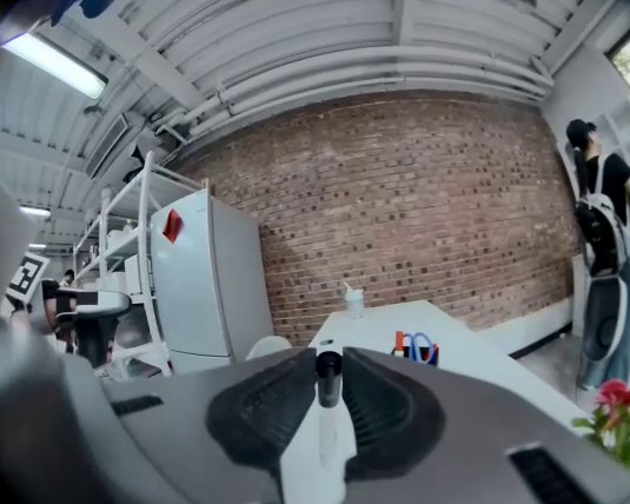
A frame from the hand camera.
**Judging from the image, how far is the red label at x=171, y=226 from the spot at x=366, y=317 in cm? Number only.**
117.8

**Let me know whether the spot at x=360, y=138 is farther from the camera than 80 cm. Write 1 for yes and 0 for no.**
1

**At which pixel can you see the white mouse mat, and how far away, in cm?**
not in view

